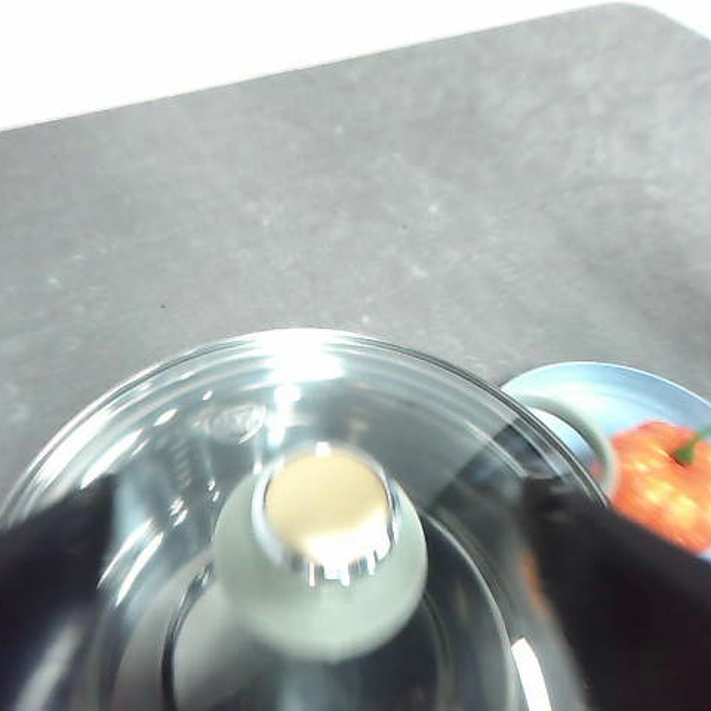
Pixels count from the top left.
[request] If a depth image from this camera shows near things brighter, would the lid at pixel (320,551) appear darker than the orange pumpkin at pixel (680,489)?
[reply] no
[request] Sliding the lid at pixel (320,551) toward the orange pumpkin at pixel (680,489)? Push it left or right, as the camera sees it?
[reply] right
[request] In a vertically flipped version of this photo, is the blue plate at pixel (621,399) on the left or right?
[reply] right
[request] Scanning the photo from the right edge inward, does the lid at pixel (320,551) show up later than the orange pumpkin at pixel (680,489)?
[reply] yes
